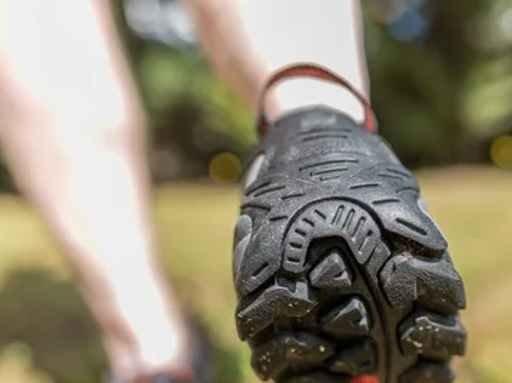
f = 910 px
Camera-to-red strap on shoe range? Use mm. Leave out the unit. 488
